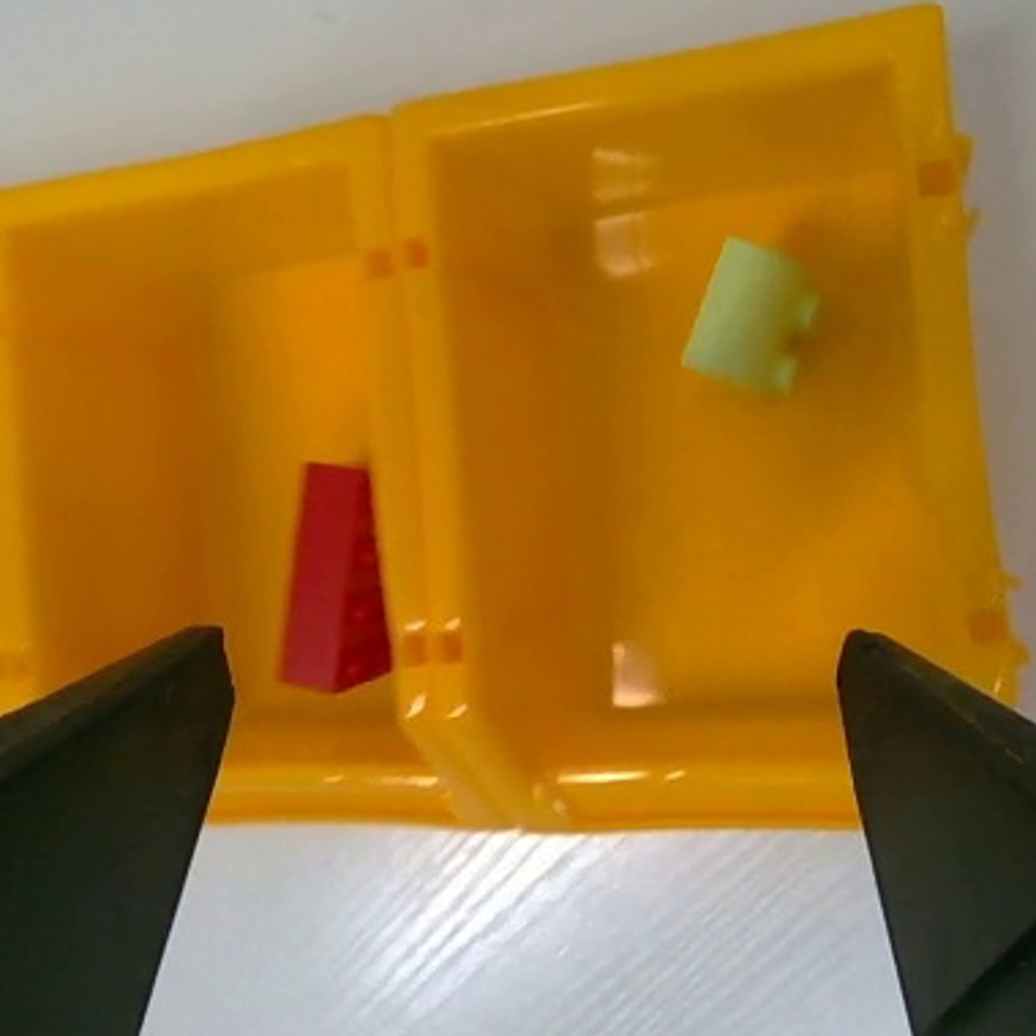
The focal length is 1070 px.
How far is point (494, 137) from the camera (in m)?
0.236
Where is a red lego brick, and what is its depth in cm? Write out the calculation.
Position in the image: (339, 636)
Endpoints: (336, 467), (336, 691)
Span in the image = 691 - 467 = 224 px
True span ≈ 6.2 cm
Depth = focal length * true span / span in the image = 1070 * 6.2 / 224 = 29.6 cm
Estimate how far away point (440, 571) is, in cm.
23.8
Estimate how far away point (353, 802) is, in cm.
28.7
